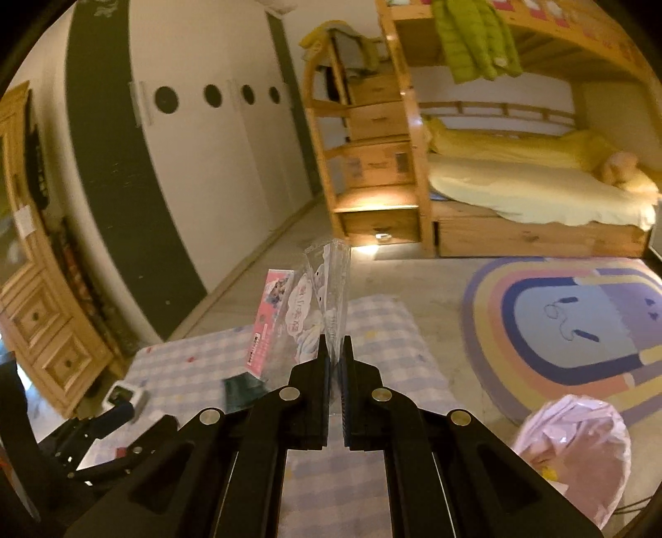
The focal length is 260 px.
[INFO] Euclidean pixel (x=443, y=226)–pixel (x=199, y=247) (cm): 118.9
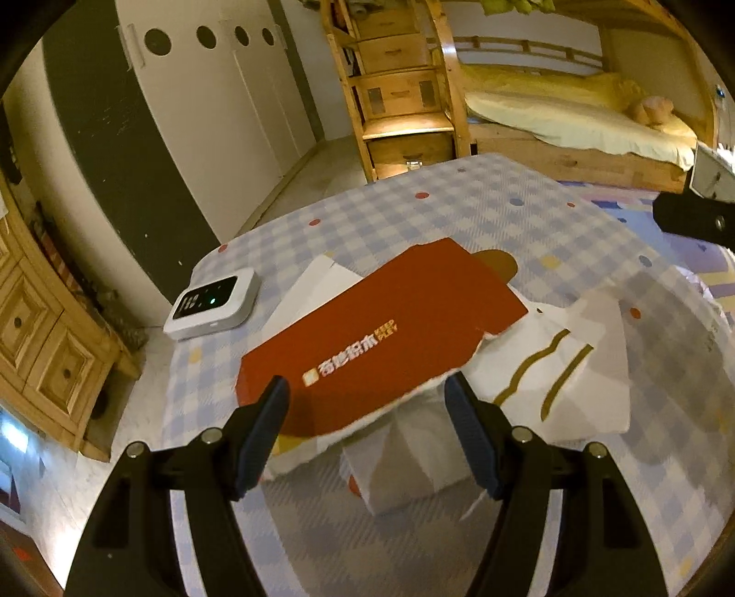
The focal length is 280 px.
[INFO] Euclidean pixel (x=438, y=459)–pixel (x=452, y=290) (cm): 8.2
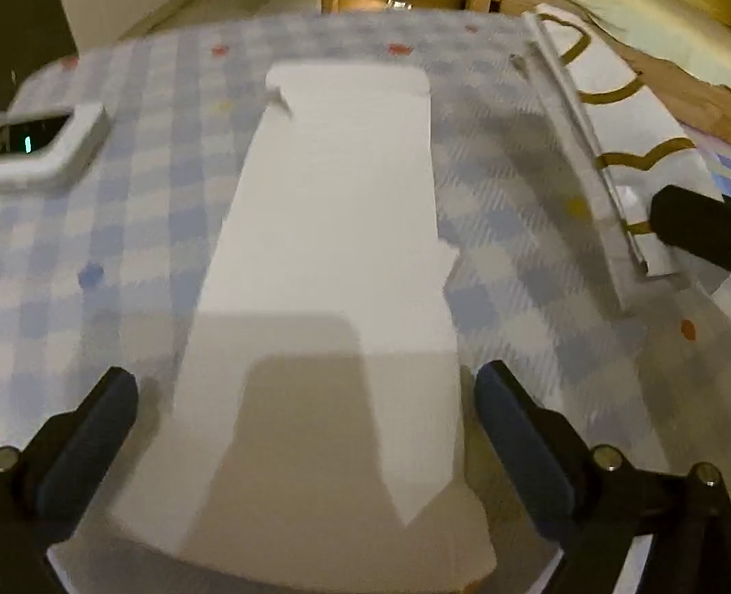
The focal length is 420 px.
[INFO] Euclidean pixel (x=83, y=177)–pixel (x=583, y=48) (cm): 22.1
